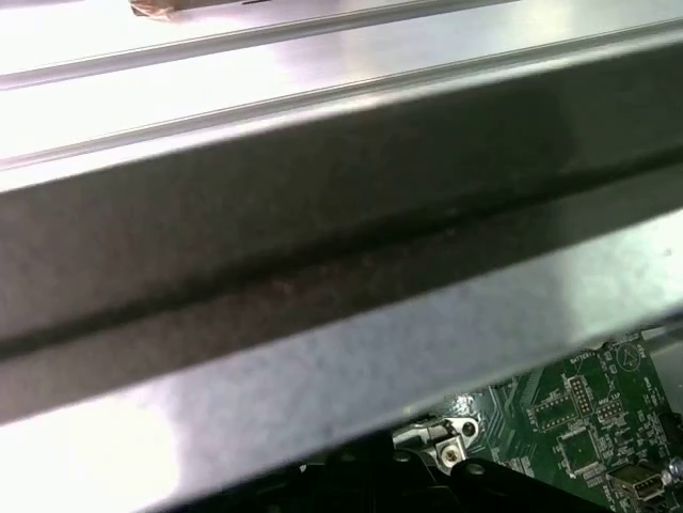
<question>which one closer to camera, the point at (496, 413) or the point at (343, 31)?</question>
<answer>point at (496, 413)</answer>
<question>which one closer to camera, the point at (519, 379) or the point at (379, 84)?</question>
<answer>point at (519, 379)</answer>
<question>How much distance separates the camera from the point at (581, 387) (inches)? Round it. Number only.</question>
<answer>7</answer>
